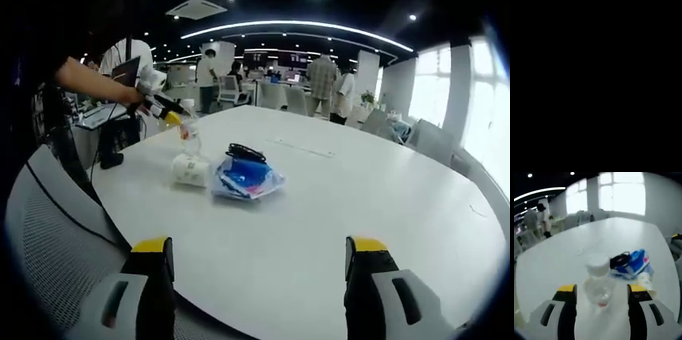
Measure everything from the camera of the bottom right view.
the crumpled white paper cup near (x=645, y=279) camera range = 19 cm.
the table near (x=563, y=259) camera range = 38 cm.
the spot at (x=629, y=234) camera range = 68 cm.
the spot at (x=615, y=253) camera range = 41 cm.
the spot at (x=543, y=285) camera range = 24 cm.
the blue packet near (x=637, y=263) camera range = 29 cm.
